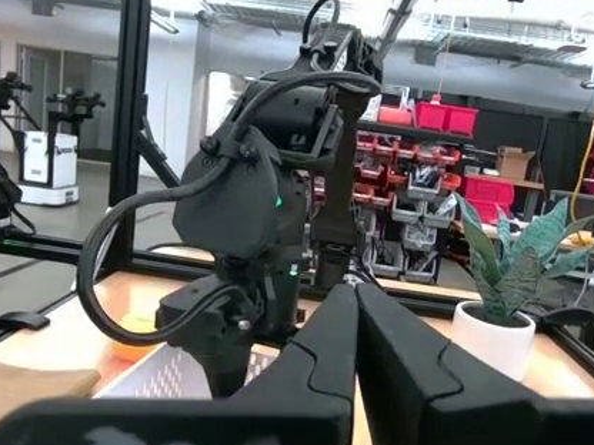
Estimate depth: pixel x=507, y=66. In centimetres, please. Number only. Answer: 468.9
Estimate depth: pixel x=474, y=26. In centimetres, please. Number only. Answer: 458.7
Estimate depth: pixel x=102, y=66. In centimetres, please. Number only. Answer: 475.1
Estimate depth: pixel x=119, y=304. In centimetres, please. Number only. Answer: 64.5
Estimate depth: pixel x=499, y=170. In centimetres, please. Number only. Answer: 358.8
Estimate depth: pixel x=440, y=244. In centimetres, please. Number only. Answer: 234.2
